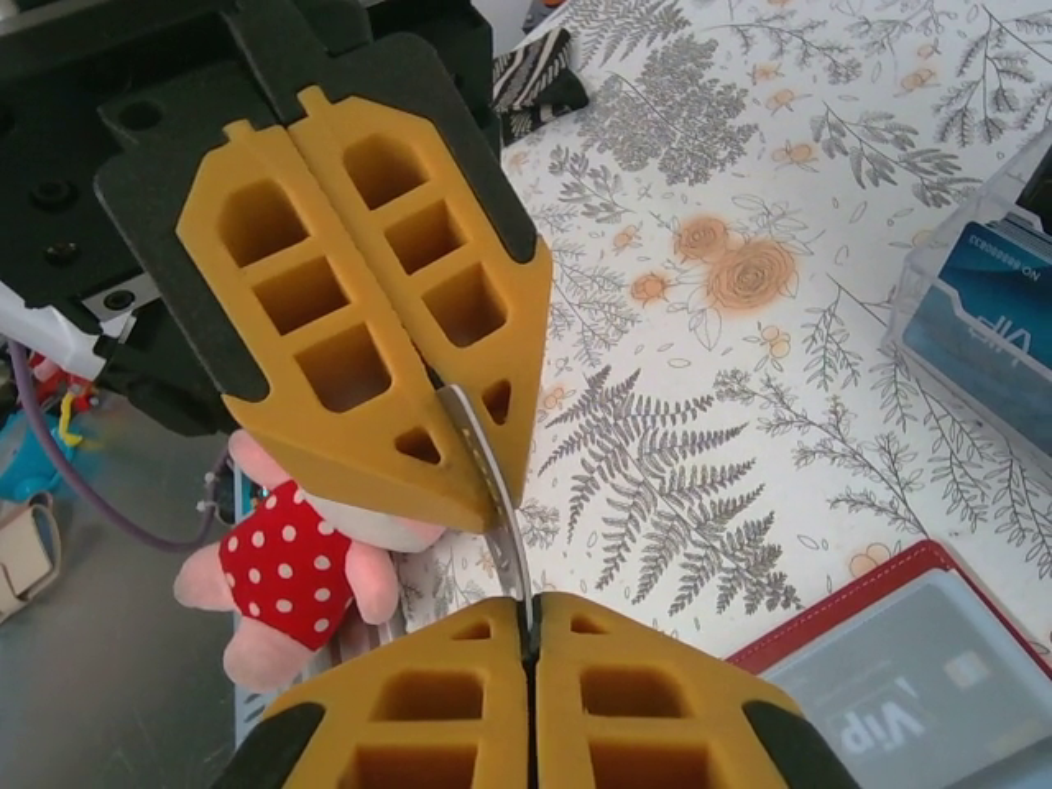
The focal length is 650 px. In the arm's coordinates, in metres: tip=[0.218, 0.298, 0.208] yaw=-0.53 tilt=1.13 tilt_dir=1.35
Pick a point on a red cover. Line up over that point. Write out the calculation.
Red cover: pixel (922, 558)
Going straight down, the gripper lands at: (820, 735)
Gap right in the image: about 0.050 m
Gap up in the image: about 0.054 m
Image right, in the arm's axes = (cos(yaw), sin(yaw)) = (cos(-0.53), sin(-0.53)) = (0.863, -0.506)
Image up, in the arm's axes = (-sin(yaw), cos(yaw)) = (0.506, 0.863)
Move = gap right * image right + gap up * image up = 0.050 * (0.863, -0.506) + 0.054 * (0.506, 0.863) = (0.070, 0.021) m
New position = tip + move = (0.218, 0.298) + (0.070, 0.021) = (0.288, 0.319) m
Distance to move = sqrt(0.070^2 + 0.021^2) = 0.073 m
Already lined up (within 0.02 m)? 0.073 >= 0.02, so no
